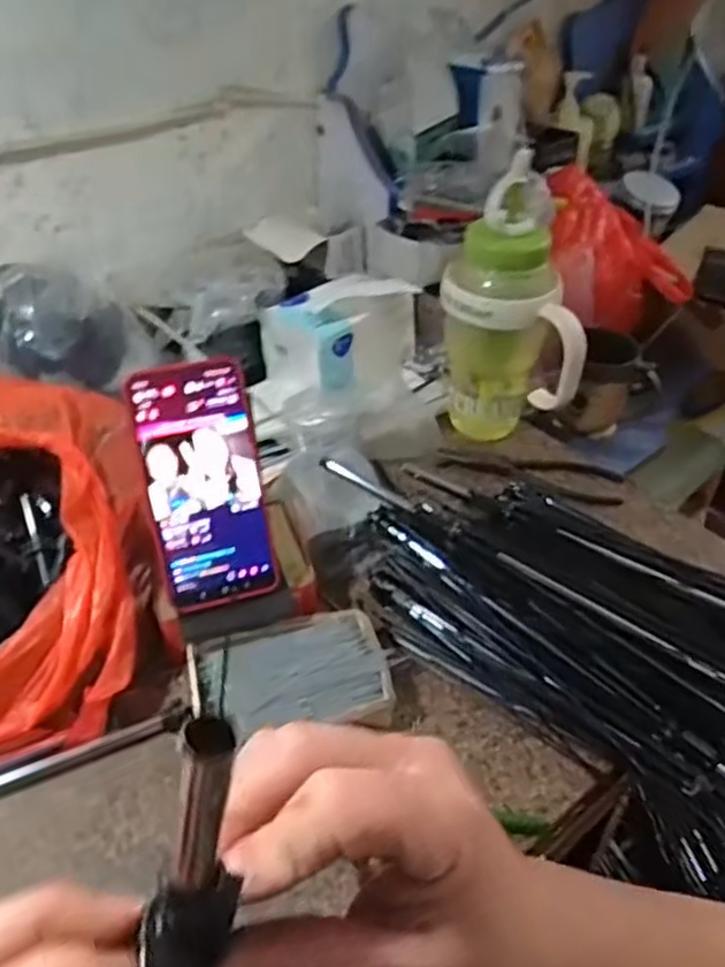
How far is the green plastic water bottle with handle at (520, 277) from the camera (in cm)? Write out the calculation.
Edges: (520, 148), (541, 411)
Real span across the view ~ 24.5 cm
Span in the image = sqrt((541 - 520)**2 + (411 - 148)**2) = 264 px
Focal length ~ 760 px
Depth = focal length * real span / span in the image = 760 * 24.5 / 264 = 70.5 cm
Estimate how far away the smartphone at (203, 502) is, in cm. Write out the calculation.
Edges: (179, 363), (233, 603)
Real span across the view ~ 16.6 cm
Span in the image = sqrt((233 - 179)**2 + (603 - 363)**2) = 246 px
Depth = focal length * real span / span in the image = 760 * 16.6 / 246 = 51.3 cm
